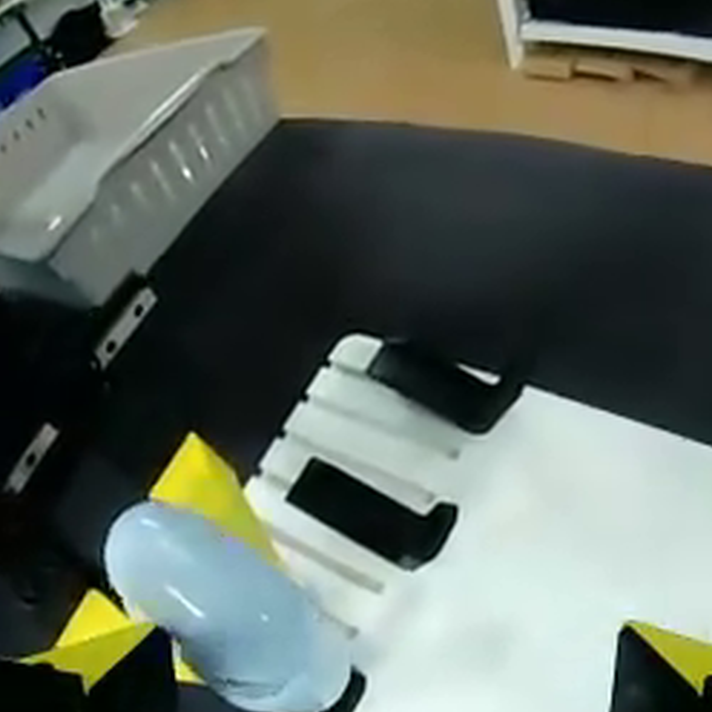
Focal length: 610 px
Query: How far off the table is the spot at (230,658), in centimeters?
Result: Its height is 11.7cm.
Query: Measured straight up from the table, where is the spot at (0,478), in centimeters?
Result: Its height is 11.2cm.
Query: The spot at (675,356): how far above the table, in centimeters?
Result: It's 0.0cm up.
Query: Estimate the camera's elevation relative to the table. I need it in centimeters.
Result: The camera is at 21.9cm.
